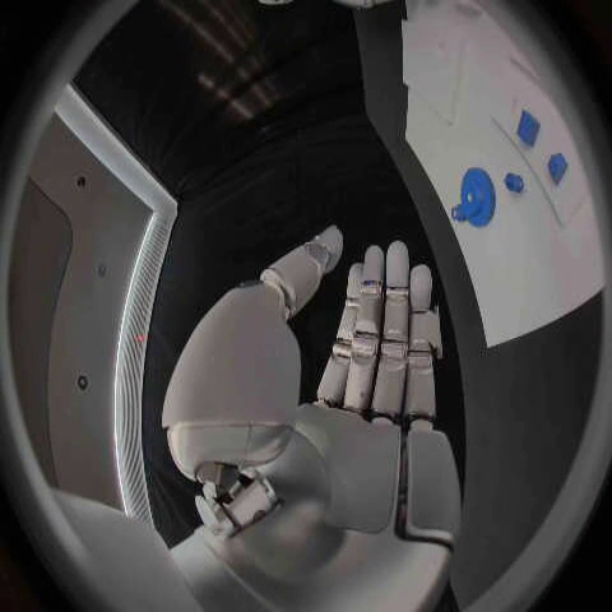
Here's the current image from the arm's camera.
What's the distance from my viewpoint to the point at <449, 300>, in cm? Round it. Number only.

29

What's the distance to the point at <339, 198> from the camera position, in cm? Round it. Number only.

66

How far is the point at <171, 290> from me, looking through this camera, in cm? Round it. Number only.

103

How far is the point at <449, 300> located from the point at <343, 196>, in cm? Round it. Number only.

52

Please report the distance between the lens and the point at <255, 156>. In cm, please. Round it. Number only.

99

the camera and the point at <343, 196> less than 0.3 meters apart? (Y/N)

N

